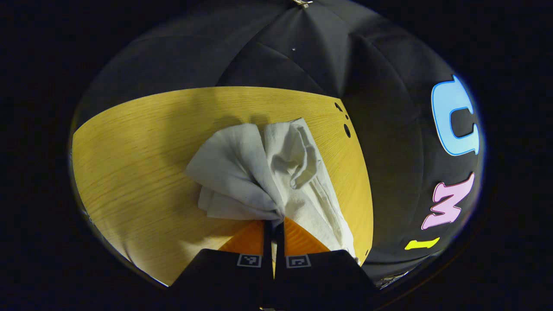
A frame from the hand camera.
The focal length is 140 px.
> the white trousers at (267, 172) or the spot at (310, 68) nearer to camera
The white trousers at (267, 172)
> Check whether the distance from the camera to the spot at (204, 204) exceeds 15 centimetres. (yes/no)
No
